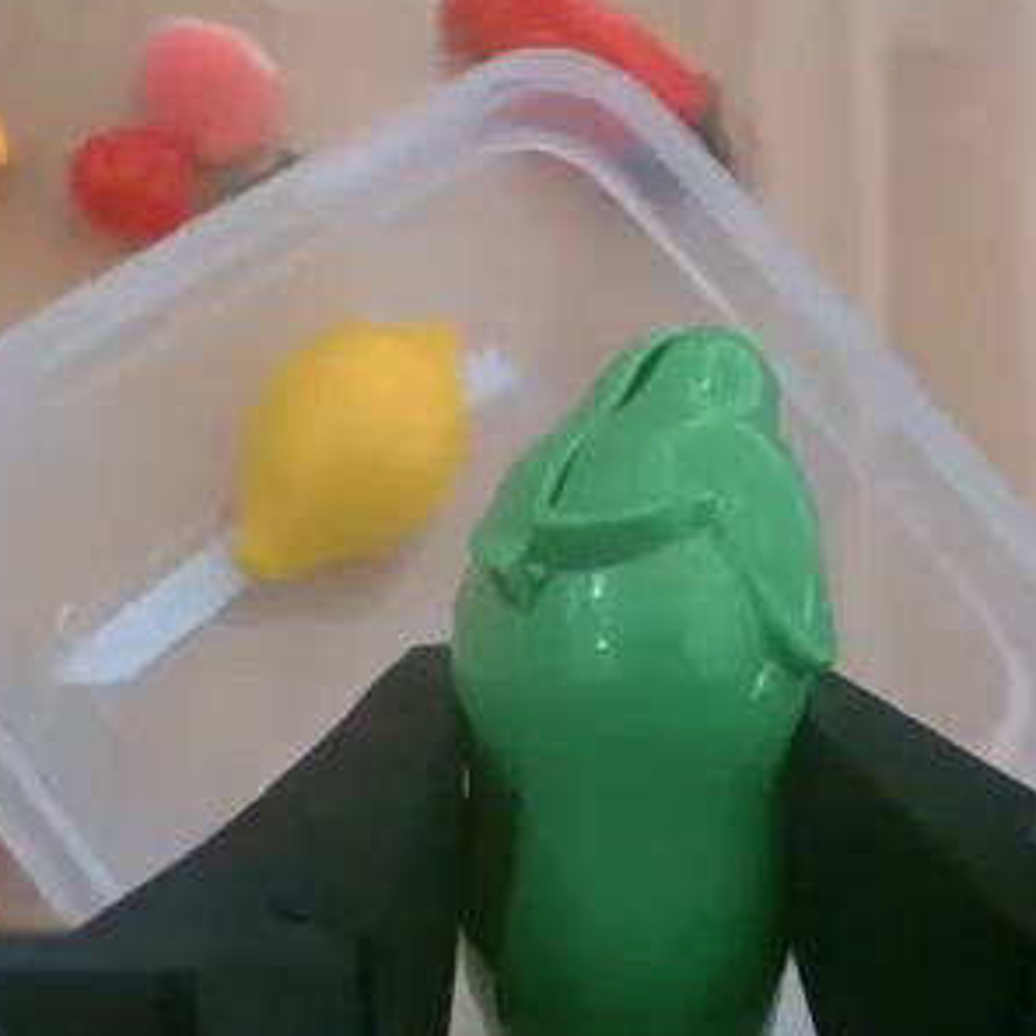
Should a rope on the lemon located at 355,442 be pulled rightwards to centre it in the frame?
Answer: yes
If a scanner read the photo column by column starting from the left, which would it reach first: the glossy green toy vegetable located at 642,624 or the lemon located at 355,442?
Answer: the lemon
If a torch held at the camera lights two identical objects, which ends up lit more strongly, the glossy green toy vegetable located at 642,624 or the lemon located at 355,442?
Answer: the glossy green toy vegetable
